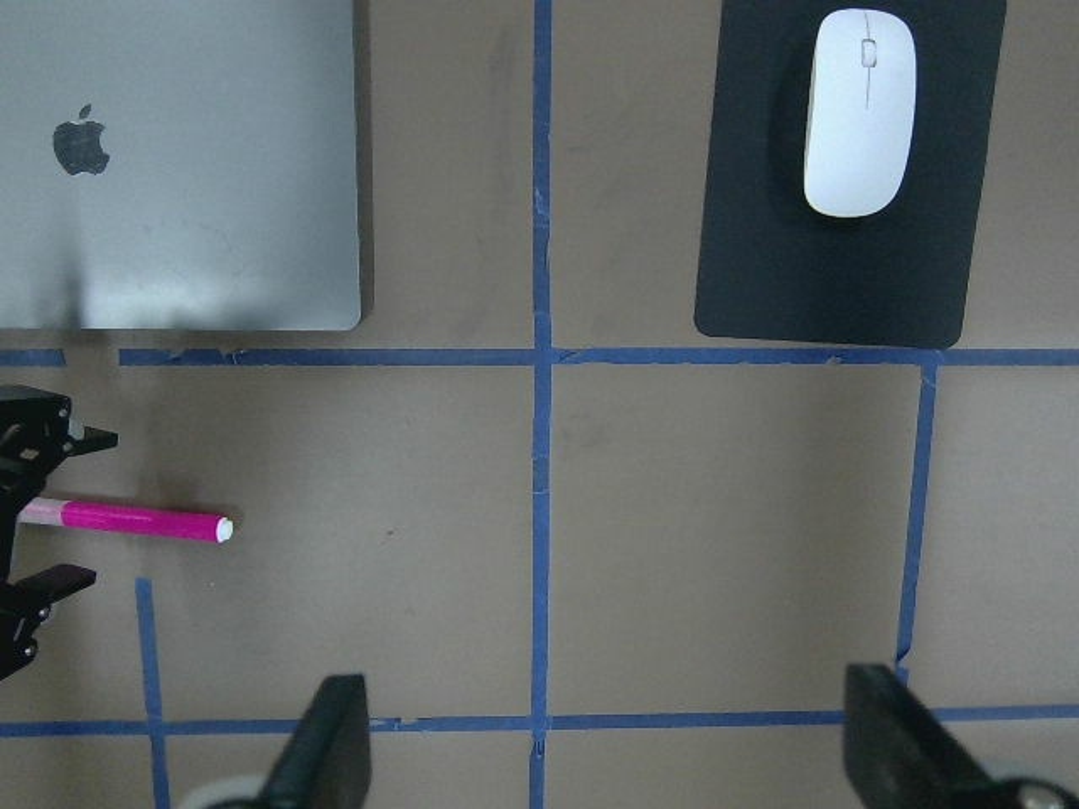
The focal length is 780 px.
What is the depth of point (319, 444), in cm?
47.5
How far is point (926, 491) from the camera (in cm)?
49.4
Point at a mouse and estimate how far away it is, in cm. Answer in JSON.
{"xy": [864, 85], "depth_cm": 42.8}
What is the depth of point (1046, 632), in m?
0.514
